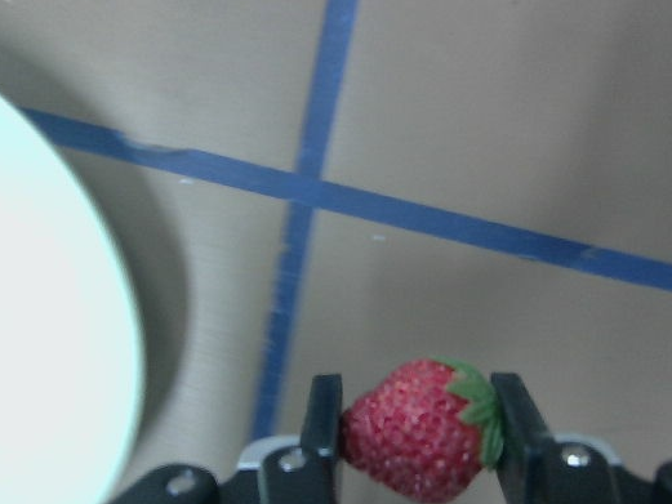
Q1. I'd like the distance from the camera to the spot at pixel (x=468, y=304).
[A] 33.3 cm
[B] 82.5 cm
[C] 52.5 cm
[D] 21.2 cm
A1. [D] 21.2 cm

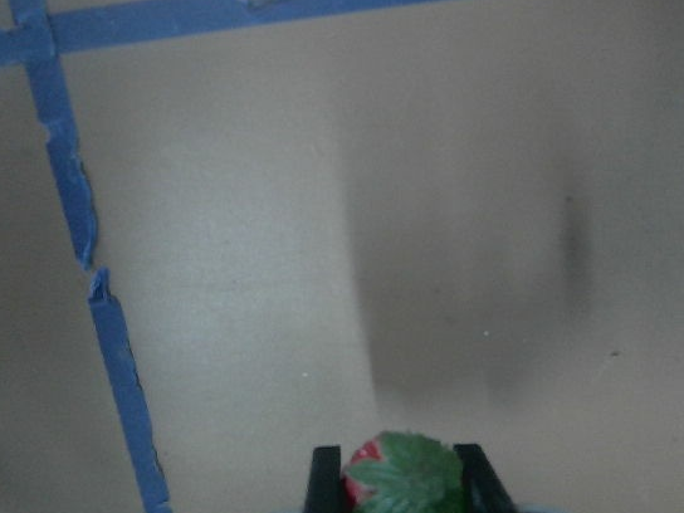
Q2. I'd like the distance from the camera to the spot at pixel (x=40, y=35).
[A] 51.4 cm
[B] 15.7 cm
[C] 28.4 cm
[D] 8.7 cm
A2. [B] 15.7 cm

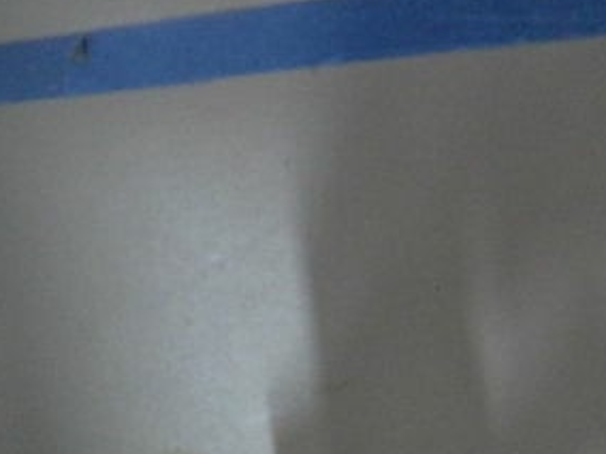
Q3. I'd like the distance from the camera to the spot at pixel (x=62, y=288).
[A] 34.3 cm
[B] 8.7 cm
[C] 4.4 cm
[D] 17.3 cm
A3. [D] 17.3 cm

